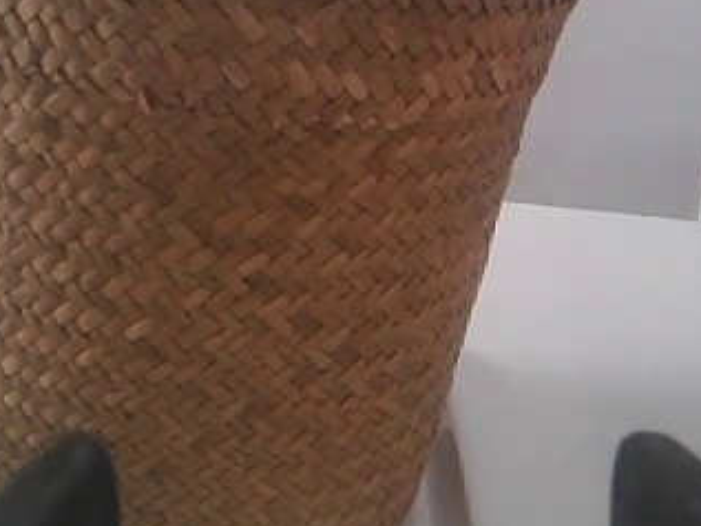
| estimated depth of the spot at pixel (620, 85) | 114 cm |
| more distant of the spot at pixel (662, 171) / the spot at pixel (474, 36) | The spot at pixel (662, 171) |
| the spot at pixel (178, 153) z-depth | 29 cm |
| the spot at pixel (348, 230) distance to camera | 31 cm |
| the spot at pixel (489, 16) depth value | 29 cm |
| depth reading for the spot at pixel (202, 334) | 31 cm |
